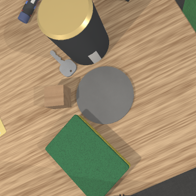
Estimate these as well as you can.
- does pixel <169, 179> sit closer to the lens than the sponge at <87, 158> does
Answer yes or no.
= no
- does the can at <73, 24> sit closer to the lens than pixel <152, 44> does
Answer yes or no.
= yes
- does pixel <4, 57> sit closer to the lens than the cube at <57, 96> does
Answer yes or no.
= no
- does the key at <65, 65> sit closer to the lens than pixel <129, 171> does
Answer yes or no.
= no
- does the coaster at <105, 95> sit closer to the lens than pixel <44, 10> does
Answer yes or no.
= no
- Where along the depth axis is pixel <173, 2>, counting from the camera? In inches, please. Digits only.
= 13.3
